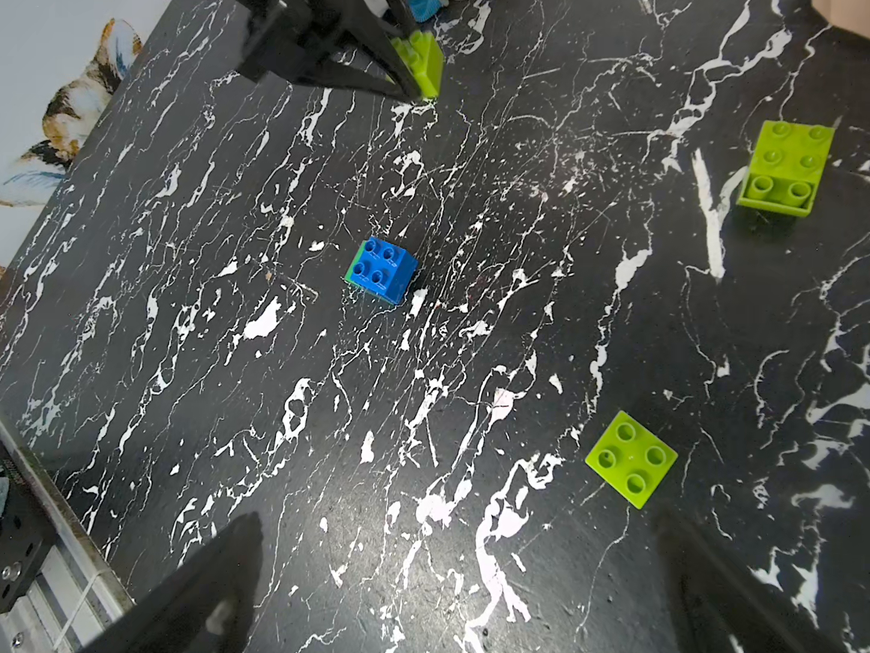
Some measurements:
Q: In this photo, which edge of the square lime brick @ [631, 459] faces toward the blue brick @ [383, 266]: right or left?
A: Left.
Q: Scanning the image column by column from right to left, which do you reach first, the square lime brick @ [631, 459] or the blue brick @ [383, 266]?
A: The square lime brick.
